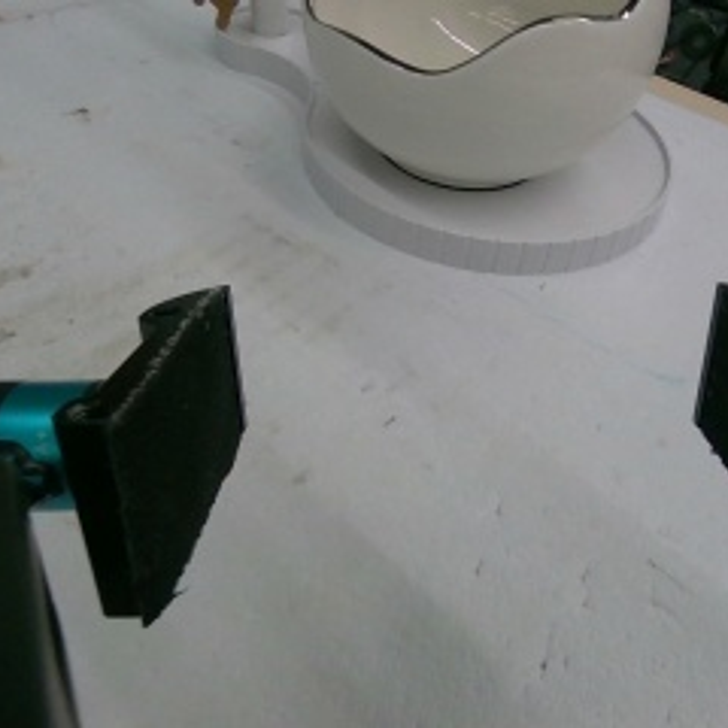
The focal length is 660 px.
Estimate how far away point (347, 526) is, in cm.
17.5
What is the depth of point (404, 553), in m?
0.172
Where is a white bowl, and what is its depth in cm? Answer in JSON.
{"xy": [483, 86], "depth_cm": 20.6}
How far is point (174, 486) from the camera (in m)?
0.086
